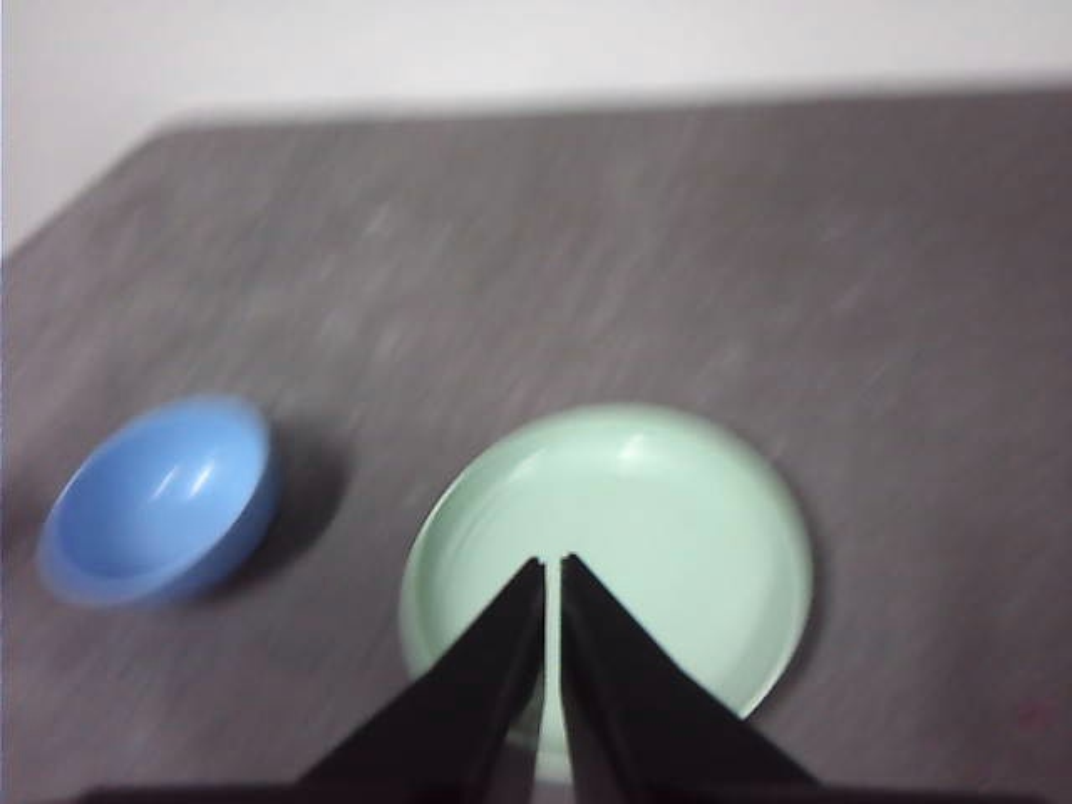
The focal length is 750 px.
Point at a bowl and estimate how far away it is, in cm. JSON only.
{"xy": [173, 501], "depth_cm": 49.8}
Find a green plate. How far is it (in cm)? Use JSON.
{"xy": [672, 510], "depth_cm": 41.5}
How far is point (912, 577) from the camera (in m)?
0.36
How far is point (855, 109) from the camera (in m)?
0.62
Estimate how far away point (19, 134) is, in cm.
104.2
